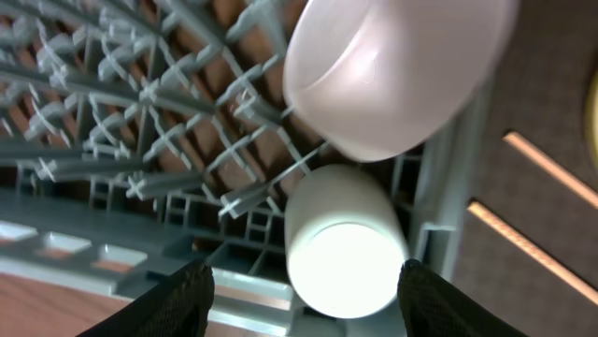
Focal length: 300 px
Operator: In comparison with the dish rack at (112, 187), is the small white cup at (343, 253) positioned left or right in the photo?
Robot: right
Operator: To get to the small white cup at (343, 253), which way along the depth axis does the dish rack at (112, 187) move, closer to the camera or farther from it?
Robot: closer
